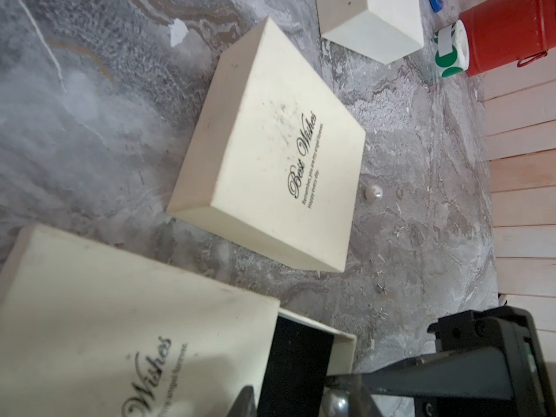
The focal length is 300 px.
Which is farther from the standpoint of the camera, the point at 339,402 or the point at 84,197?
the point at 339,402

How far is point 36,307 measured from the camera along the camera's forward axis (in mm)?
68

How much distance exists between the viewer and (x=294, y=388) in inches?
5.32

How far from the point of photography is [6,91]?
0.318ft

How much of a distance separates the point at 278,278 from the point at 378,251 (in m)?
0.11

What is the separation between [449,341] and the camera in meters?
0.16

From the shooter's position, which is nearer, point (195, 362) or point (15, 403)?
point (15, 403)

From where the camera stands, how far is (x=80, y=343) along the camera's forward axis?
73 mm

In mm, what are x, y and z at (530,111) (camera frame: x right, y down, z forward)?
(489, -175, 544)

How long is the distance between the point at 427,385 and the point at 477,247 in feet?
1.36

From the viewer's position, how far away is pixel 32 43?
0.10 m

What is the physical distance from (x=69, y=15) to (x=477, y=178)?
0.54m

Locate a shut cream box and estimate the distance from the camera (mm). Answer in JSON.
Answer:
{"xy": [277, 153], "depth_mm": 120}

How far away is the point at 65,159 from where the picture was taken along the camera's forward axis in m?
0.10

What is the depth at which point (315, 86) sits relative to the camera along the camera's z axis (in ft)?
0.46

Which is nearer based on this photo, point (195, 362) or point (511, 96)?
point (195, 362)

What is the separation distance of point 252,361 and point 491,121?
0.70 m

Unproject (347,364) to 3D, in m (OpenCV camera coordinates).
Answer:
(0.037, 0.077, 0.149)
